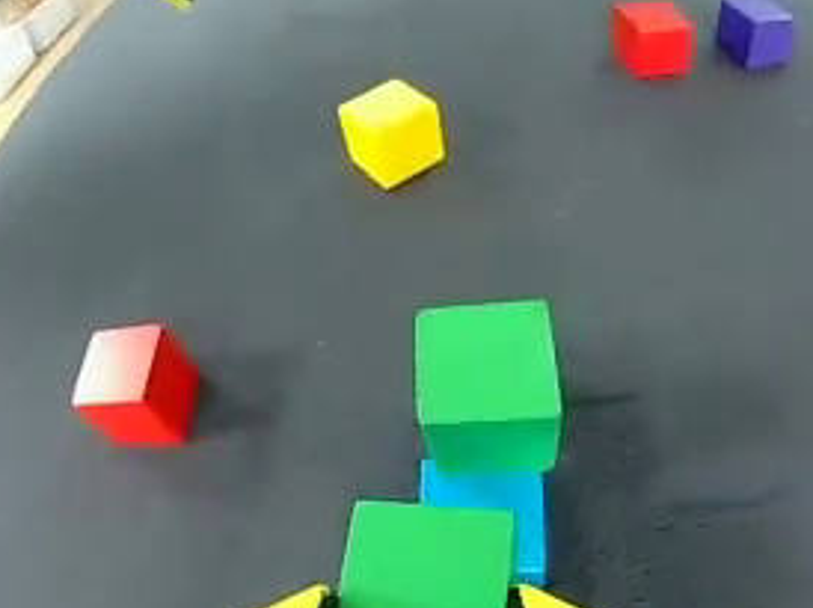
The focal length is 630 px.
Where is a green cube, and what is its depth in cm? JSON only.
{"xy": [488, 357], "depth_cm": 13.6}
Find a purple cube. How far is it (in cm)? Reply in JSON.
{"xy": [752, 31], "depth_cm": 26.1}
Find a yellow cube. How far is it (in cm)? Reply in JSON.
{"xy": [396, 134], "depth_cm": 23.8}
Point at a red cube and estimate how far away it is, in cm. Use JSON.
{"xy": [137, 390], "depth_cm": 17.9}
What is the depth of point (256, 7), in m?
0.379
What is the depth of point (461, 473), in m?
0.150
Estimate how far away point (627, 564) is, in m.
0.164
